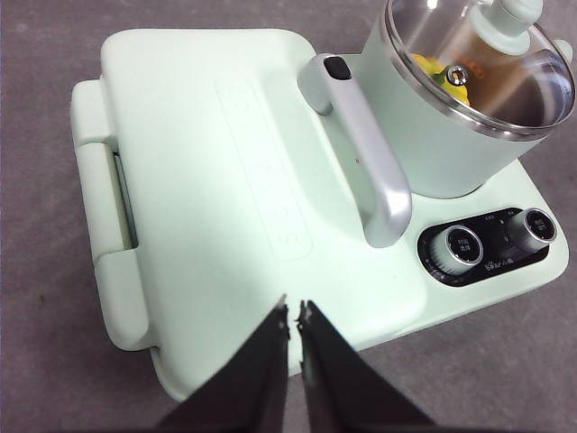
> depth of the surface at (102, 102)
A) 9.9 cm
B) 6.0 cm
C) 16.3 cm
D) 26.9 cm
D
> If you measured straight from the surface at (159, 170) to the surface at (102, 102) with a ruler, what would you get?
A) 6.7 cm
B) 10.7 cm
A
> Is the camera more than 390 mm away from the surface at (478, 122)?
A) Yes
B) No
B
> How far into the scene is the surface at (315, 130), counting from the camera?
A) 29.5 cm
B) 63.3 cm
A
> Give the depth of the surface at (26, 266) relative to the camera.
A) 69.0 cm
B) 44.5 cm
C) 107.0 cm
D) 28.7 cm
D
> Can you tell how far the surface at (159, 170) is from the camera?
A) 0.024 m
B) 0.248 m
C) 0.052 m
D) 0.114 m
B
